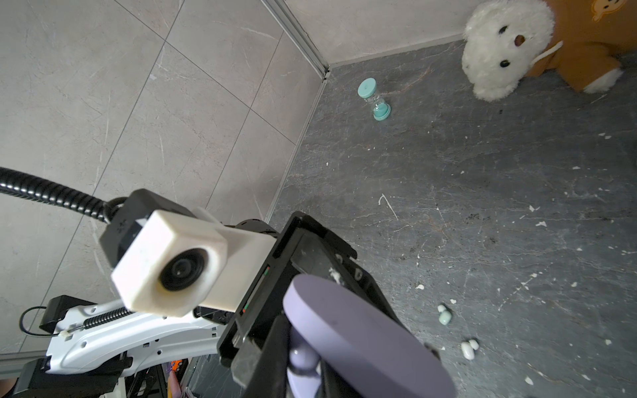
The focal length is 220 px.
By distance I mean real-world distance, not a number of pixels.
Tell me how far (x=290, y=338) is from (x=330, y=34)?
0.831 meters

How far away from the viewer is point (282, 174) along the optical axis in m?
0.848

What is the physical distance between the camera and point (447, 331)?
0.365 meters

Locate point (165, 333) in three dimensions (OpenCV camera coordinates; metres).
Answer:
(-0.184, 0.164, 0.293)

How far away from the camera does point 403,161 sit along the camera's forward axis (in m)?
0.507

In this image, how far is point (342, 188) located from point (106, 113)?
57.2 cm

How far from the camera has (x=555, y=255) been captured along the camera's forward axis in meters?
0.316

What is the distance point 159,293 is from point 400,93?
63.8cm

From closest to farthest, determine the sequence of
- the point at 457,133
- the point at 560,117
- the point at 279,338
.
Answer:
the point at 279,338 < the point at 560,117 < the point at 457,133

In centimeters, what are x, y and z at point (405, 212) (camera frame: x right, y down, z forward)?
(21.2, 2.4, 46.9)

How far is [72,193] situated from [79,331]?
0.282 m

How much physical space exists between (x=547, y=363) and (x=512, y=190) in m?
0.229

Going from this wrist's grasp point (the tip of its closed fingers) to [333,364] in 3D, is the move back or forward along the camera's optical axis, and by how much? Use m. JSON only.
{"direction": "back", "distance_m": 0.029}

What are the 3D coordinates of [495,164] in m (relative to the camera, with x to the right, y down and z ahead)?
(0.338, -0.058, 0.394)

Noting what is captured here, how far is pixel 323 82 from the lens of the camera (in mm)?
801

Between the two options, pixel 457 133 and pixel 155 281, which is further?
pixel 457 133

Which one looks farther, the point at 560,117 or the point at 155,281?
the point at 560,117

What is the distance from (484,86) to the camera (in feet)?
1.373

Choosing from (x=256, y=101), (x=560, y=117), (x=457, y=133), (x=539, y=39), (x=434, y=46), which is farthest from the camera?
(x=256, y=101)

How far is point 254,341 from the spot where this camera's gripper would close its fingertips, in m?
0.043

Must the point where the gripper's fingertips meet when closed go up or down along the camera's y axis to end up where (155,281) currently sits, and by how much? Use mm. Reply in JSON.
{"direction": "up", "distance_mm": 23}

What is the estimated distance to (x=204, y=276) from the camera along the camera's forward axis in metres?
0.098

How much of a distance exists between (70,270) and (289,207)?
0.543 meters

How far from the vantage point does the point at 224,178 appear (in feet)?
2.313

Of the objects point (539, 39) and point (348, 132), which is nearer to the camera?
point (539, 39)

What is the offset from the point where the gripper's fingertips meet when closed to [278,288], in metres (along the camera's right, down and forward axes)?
(-0.015, -0.002, 0.036)

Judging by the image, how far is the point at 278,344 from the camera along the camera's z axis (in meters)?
0.075
